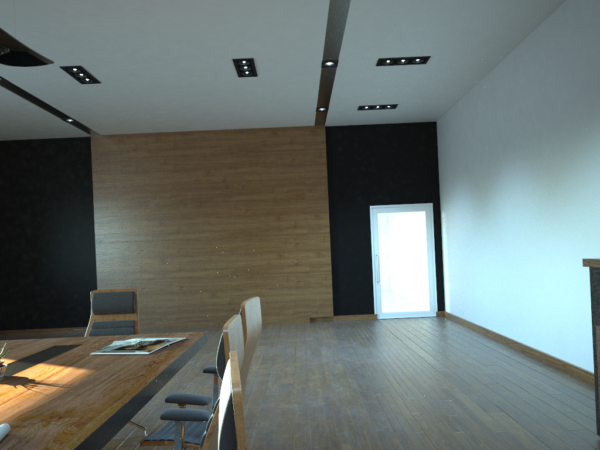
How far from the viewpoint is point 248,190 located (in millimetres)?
9788

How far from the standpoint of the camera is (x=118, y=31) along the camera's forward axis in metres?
5.35

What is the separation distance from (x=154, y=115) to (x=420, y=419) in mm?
6658

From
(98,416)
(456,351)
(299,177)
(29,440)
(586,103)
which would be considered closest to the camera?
(29,440)

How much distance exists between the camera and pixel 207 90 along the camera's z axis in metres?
7.41

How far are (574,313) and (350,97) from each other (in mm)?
4587

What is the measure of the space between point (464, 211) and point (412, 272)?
6.09 ft

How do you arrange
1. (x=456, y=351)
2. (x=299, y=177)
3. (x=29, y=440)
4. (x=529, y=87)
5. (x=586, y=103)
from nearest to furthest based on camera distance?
(x=29, y=440) < (x=586, y=103) < (x=529, y=87) < (x=456, y=351) < (x=299, y=177)

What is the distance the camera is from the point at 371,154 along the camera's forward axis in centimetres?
989

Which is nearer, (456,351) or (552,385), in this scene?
(552,385)

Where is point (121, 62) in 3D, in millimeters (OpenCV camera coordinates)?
(-2137, -2228, 6217)

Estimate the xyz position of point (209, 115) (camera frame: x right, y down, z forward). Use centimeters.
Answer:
(-153, -225, 876)

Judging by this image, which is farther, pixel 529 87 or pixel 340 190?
pixel 340 190

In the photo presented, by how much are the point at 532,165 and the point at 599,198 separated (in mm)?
1386

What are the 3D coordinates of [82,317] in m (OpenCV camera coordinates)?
(-4.13, 1.30, 9.88)

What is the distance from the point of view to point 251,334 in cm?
279

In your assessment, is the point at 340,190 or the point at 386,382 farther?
the point at 340,190

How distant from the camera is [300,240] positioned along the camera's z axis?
9.79 m

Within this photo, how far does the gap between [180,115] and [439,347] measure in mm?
5501

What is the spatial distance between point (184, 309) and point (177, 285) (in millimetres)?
461

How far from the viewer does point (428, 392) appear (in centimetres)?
485

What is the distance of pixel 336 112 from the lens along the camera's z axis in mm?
8934

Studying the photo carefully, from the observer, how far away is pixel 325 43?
5918mm
